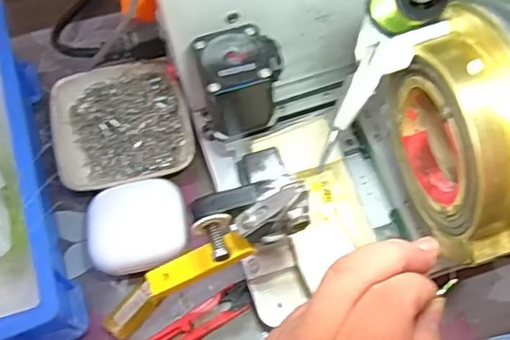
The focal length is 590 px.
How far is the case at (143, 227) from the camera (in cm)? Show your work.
Edges: (85, 227), (189, 227)
Actual span ≈ 7.2 cm
Span in pixels = 189 − 85 = 104 px
Depth = focal length × actual span ÷ span in pixels = 590 × 7.2 ÷ 104 = 40.8 cm
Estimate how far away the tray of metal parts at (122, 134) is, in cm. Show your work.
Edges: (51, 139), (188, 110)
Actual span ≈ 10.5 cm
Span in pixels = √((188 − 51)² + (139 − 110)²) = 140 px
Depth = focal length × actual span ÷ span in pixels = 590 × 10.5 ÷ 140 = 44.2 cm
